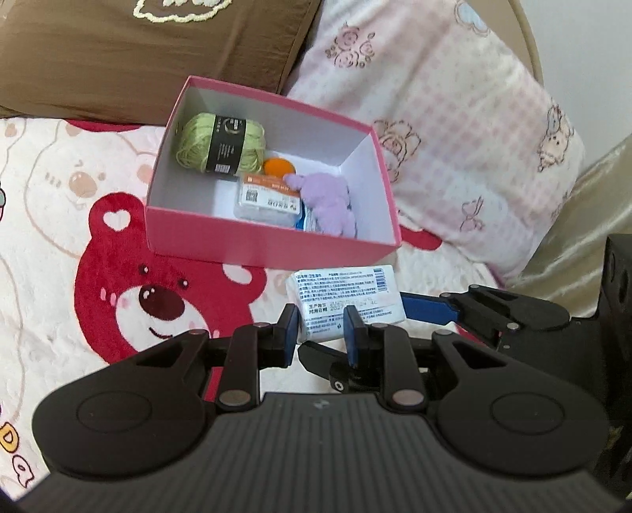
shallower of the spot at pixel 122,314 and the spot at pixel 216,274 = The spot at pixel 122,314.
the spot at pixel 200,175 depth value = 15.0 inches.
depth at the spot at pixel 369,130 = 17.0 inches.
